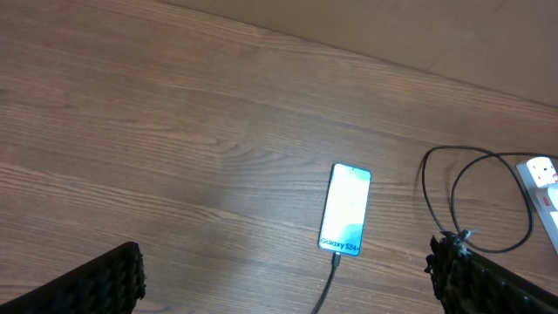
<question>How far must the fingertips go to be at the phone?</question>
<answer>43.5 centimeters</answer>
